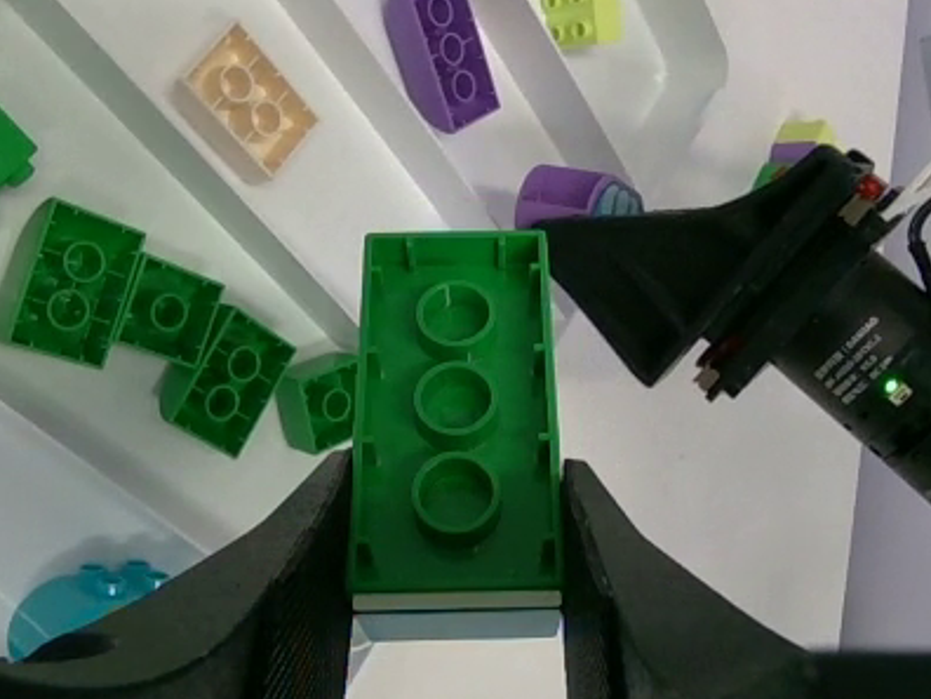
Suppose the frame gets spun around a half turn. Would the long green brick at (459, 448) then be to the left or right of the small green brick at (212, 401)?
left
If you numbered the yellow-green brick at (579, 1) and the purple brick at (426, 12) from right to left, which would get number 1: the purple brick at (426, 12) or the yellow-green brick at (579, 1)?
the yellow-green brick
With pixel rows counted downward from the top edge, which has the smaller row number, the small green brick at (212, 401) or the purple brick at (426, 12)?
the purple brick
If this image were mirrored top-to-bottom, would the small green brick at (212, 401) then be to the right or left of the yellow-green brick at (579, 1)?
left
